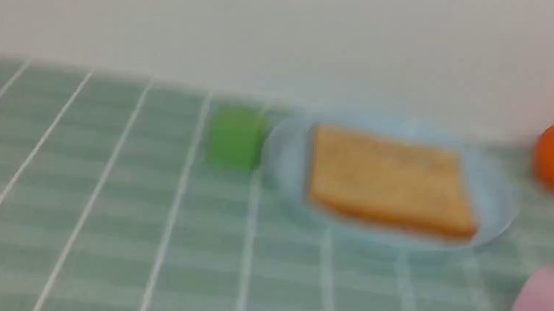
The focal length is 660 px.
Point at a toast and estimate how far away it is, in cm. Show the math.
Location: (385, 181)
Endpoints: (311, 165), (469, 199)
Size in pixels = √((469 − 311)² + (199 − 165)²) = 162 px
Real size ≈ 11.3 cm
Distance from the camera = focal length × real size / size in pixels = 660 × 11.3 / 162 = 46.0 cm
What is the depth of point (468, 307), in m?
0.393
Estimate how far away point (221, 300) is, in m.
0.349
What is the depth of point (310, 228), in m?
0.426
